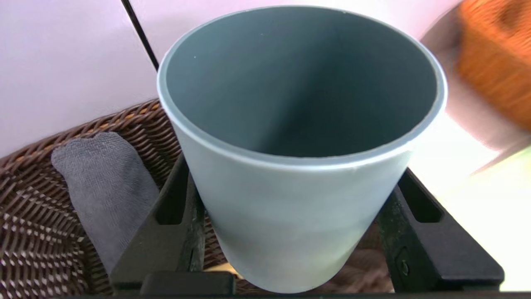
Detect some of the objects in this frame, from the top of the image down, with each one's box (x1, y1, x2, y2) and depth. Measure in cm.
1. orange wicker basket: [458, 0, 531, 130]; 29.2 cm
2. brown wicker basket: [0, 100, 392, 298]; 21.4 cm
3. gray cloth: [51, 132, 159, 274]; 18.4 cm

